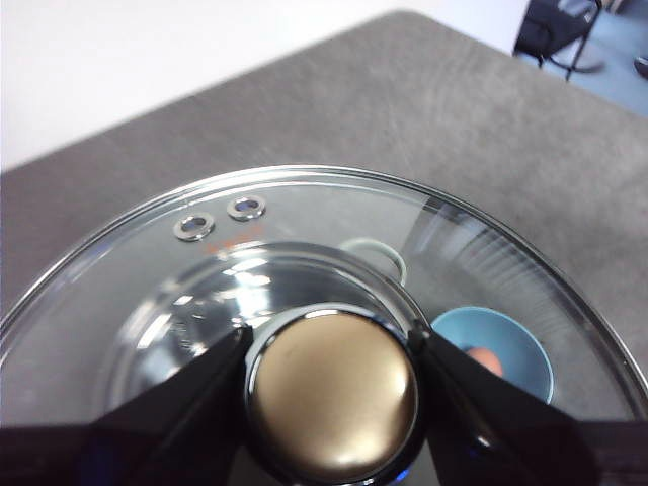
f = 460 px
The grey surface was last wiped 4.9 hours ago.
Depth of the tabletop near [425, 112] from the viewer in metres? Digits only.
0.761

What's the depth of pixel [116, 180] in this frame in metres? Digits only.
0.630

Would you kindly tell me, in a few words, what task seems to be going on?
Handling a lid by its knob

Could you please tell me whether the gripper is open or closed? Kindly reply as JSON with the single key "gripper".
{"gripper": "closed"}

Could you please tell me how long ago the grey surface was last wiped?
The grey surface was last wiped 4.9 hours ago.

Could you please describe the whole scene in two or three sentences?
A clear, round lid with a metal rim fills much of the view above a grey surface, with its black-sided, tan-topped knob in the foreground between dark gripper fingers. Two small silver rings are near the far edge of the lid, and a blue round item with something pinkish-orange in it is visible on the right. Some dark objects are partly in view in the top right corner.

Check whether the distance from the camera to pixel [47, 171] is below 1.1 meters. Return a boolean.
True

